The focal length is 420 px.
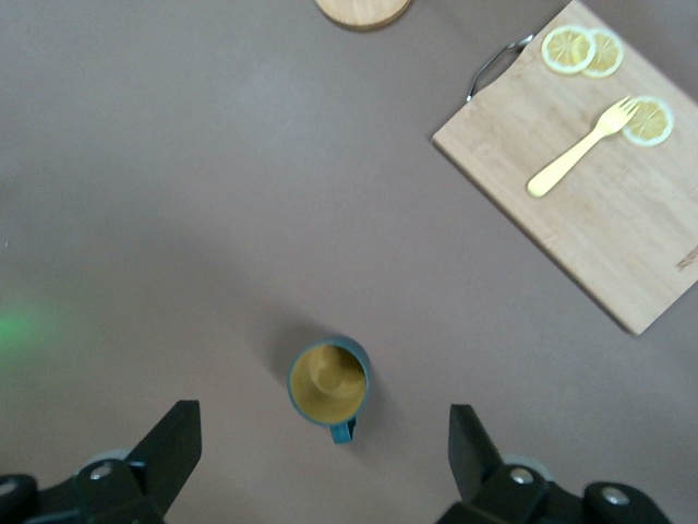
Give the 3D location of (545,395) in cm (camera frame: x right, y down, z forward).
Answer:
(22.6, 15.1, 49.1)

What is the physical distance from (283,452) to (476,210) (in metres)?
0.38

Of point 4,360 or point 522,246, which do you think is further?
point 4,360

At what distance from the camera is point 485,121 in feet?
1.65

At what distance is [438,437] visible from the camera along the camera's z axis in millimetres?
498

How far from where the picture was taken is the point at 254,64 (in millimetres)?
550

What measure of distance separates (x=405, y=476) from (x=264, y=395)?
19.4 centimetres

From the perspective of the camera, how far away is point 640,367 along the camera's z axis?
483mm

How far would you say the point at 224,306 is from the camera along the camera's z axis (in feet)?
1.74

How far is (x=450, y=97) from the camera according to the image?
0.53 meters

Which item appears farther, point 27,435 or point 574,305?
point 27,435

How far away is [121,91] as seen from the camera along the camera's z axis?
56.3 cm

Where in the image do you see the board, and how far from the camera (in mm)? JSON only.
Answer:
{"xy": [611, 218], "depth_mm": 484}

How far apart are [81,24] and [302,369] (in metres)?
0.56

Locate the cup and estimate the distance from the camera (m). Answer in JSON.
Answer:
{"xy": [328, 378], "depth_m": 0.507}

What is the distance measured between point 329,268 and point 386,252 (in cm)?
7.2

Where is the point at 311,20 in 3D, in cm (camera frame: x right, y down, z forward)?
(-5.4, -32.1, 54.8)

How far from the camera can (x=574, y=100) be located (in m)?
0.49
